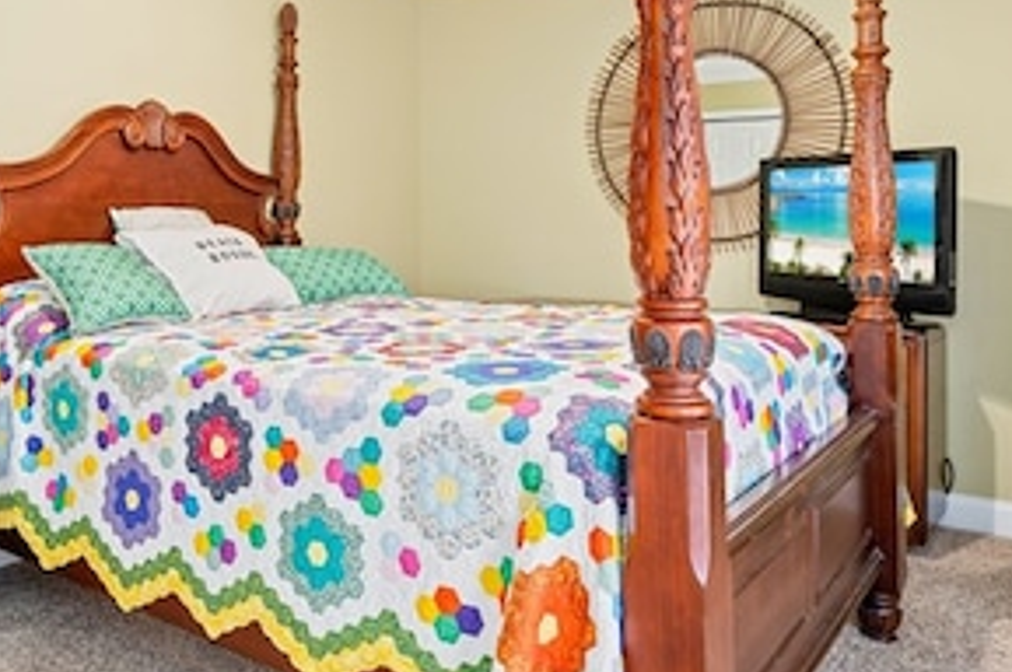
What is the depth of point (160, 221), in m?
3.549
